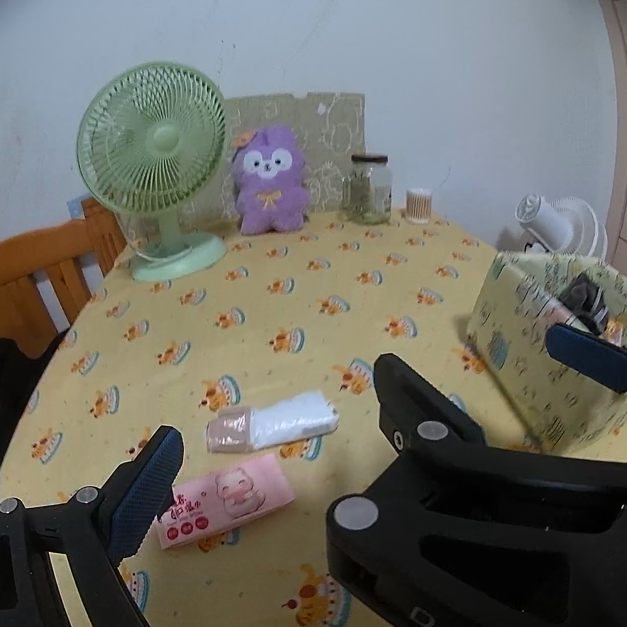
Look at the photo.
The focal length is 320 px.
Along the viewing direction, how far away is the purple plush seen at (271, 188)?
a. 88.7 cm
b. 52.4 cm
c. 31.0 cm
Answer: b
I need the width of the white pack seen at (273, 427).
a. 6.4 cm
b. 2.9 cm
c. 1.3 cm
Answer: b
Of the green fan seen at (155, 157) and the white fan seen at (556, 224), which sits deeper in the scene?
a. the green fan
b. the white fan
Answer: b
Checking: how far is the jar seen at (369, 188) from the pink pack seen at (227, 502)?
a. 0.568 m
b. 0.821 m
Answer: a
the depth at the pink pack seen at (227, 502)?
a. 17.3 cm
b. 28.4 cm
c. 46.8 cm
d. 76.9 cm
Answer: a
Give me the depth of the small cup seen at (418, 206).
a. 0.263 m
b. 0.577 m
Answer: b
